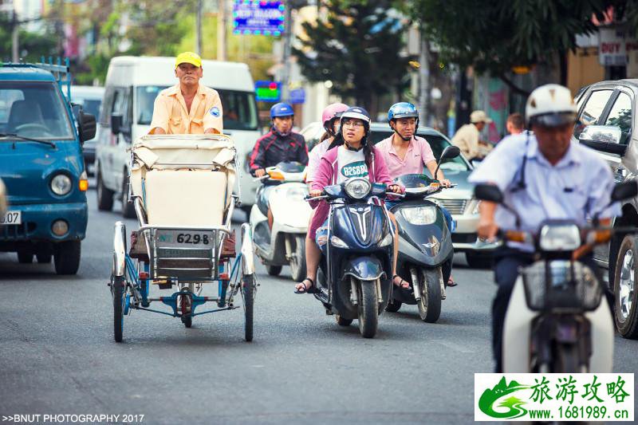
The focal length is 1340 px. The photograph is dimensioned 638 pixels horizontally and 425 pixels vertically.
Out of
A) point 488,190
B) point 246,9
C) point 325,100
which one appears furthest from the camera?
point 325,100

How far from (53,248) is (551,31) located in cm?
792

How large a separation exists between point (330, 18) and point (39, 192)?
95.4ft

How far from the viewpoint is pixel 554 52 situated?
19375 millimetres

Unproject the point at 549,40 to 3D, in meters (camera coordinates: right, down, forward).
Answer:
(3.22, -2.41, 18.72)

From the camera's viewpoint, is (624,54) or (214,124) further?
(624,54)

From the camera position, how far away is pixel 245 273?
9.26m

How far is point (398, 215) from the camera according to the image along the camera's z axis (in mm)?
11148

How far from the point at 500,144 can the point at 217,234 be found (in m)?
3.53

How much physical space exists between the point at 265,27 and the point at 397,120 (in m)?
30.6

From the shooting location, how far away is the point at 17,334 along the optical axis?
391 inches

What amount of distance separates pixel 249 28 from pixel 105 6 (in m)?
37.9

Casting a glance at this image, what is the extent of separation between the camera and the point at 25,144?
13.6 meters

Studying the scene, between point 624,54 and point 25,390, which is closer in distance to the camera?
point 25,390

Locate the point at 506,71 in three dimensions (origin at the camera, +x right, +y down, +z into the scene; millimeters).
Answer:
(3553, -2682, 25422)

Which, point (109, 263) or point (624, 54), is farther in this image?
point (624, 54)

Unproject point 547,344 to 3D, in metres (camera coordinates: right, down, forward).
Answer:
(1.01, 0.58, 5.89)

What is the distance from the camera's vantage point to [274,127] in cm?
1488

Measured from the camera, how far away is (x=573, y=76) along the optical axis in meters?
27.9

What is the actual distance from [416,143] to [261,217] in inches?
137

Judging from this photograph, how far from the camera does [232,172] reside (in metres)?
9.91

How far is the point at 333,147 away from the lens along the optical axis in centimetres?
1041

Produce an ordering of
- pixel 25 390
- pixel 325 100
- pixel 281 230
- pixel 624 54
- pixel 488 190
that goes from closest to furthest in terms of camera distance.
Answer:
pixel 488 190 → pixel 25 390 → pixel 281 230 → pixel 624 54 → pixel 325 100
